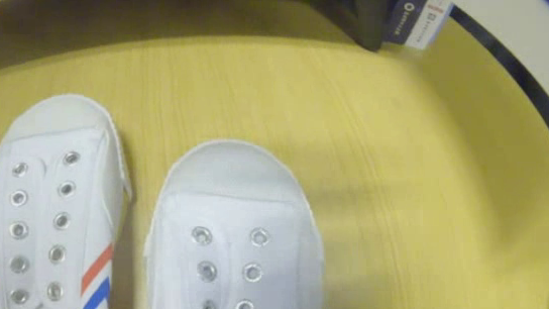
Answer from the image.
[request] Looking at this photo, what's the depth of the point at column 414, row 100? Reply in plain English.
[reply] 12.3 inches, roughly.
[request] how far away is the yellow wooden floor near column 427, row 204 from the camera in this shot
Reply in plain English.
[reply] The depth is 9.3 inches.
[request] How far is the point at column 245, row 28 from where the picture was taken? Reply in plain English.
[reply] 12.6 inches or so.
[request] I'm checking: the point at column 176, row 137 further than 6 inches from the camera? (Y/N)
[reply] Y
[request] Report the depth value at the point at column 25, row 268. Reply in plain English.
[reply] 4.1 inches from the camera.
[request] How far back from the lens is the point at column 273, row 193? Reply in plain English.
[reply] That's 6.4 inches.
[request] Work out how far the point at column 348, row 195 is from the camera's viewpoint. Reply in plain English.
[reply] Depth: 8.6 inches.
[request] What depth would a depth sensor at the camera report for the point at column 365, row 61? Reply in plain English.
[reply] The depth is 13.1 inches.
